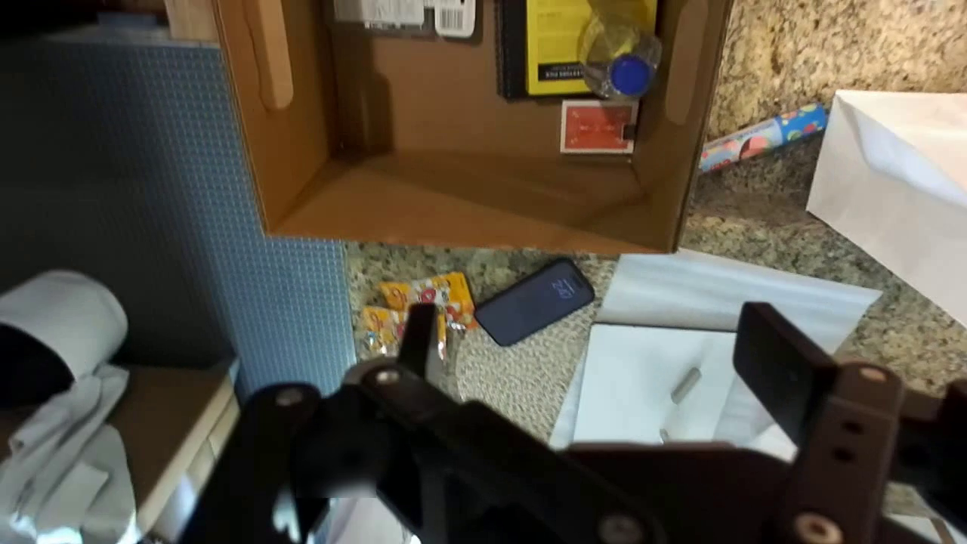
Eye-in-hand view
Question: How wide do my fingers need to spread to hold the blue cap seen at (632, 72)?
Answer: 3.5 centimetres

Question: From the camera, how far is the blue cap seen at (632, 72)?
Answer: 45.4 centimetres

